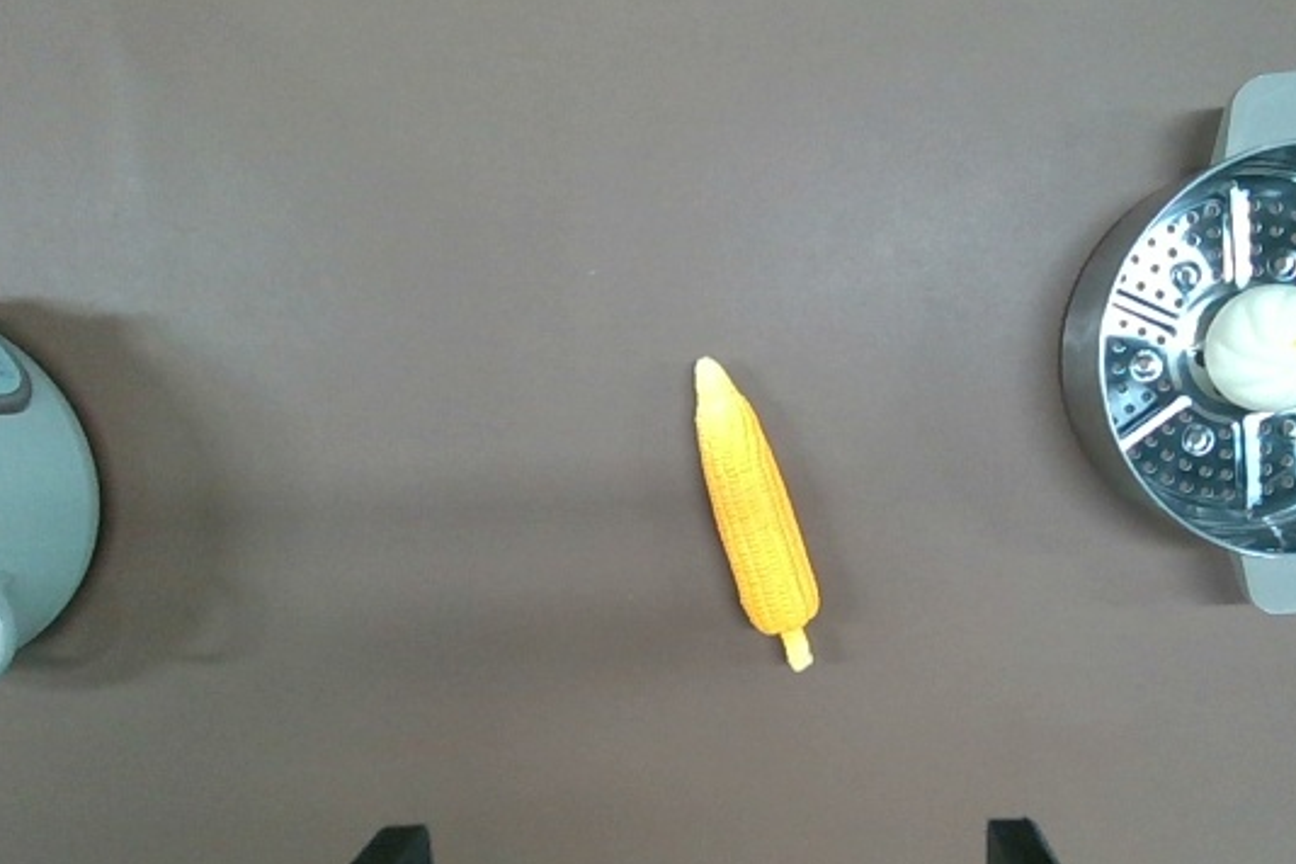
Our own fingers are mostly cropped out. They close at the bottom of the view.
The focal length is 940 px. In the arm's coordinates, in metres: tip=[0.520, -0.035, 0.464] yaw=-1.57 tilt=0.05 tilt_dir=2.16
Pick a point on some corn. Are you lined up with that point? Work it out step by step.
Corn: pixel (756, 520)
Going straight down, the gripper lands at: (777, 494)
Gap right in the picture ≈ -0.013 m
Gap up in the picture ≈ -0.016 m
Picture right, in the arm's axes = (cos(yaw), sin(yaw)) = (cos(-1.57), sin(-1.57)) = (0.001, -1.000)
Picture up, in the arm's axes = (-sin(yaw), cos(yaw)) = (1.000, 0.001)
Move = gap right × picture right + gap up × picture up = -0.013 × (0.001, -1.000) + (-0.016) × (1.000, 0.001) = (-0.016, 0.013) m
Target = tip + move = (0.520, -0.035) + (-0.016, 0.013) = (0.504, -0.022) m
Distance to move = √((-0.016)² + 0.013²) = 0.021 m
Lined up (within 0.02 m)? 0.021 ≥ 0.02, so no
